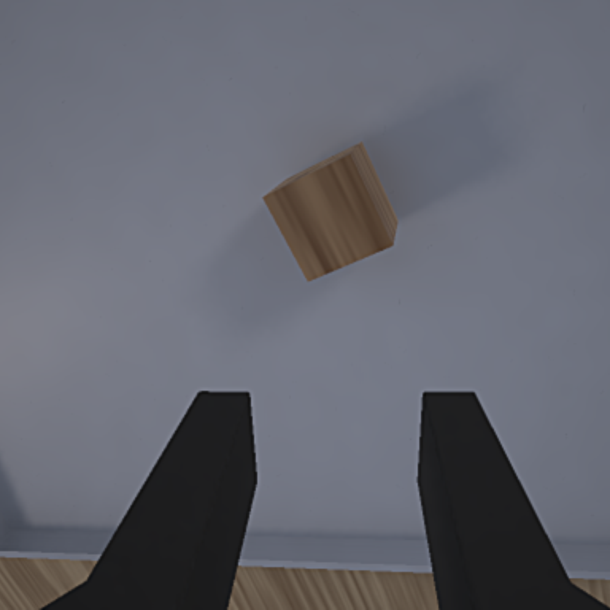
Please report the distance between the fingertips and the block @ (x=334, y=213). In mm, please.
62 mm.
Where along the depth axis is the tray @ (x=490, y=283), counting from the camera in mm?
158 mm.
In the image from the wrist camera, what shift lines the gripper up on the spot at (x=27, y=131) in mm?
94 mm left and 40 mm up.
Give the up/down error between the gripper's forward axis and the spot at (x=564, y=3), measured in the wrist camera view. In mm, please.
71 mm up.
How far to the side of the end effector does the tray @ (x=490, y=283) lie in mm?
44 mm right.
